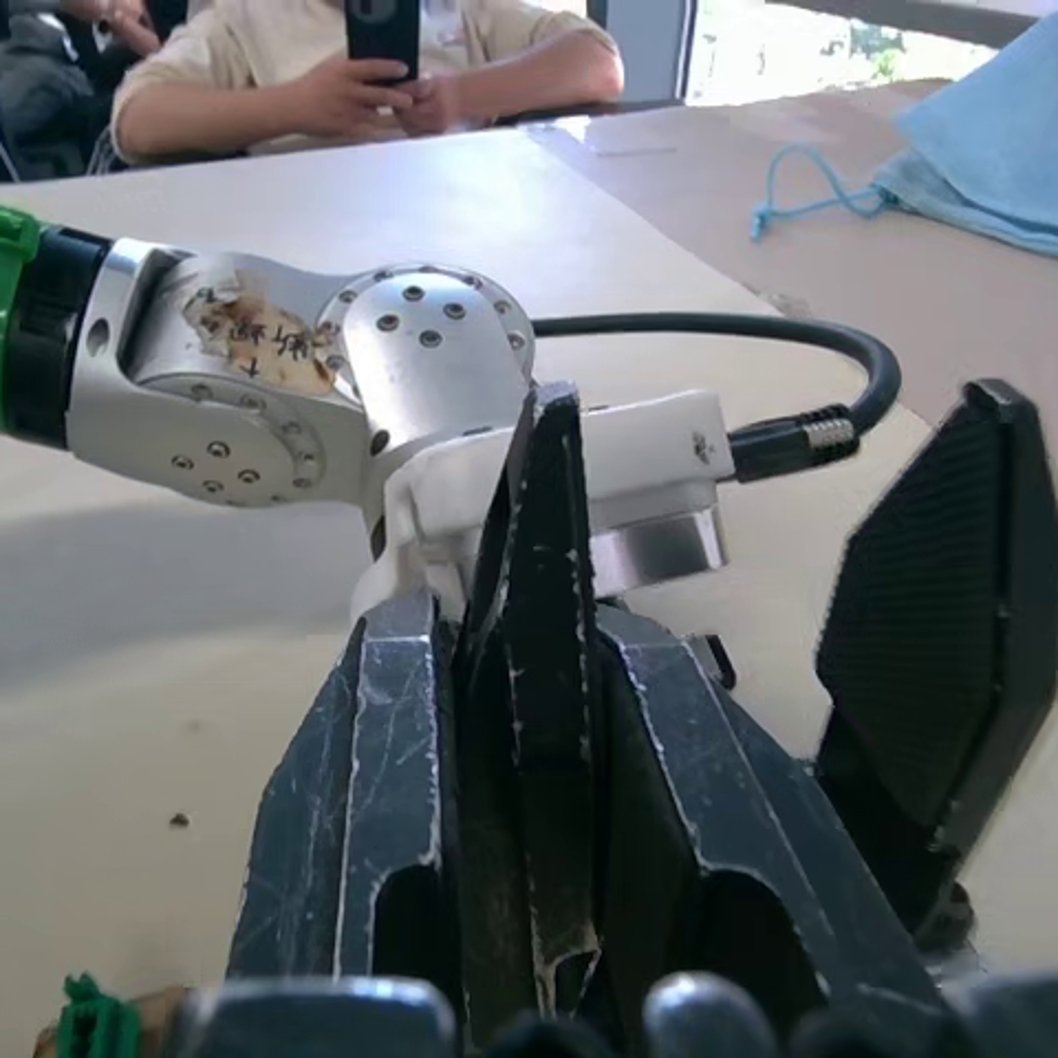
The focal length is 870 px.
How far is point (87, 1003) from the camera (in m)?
0.153
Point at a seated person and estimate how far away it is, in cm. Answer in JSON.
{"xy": [263, 106], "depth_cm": 92.1}
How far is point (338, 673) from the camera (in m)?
0.075
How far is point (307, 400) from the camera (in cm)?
21.2
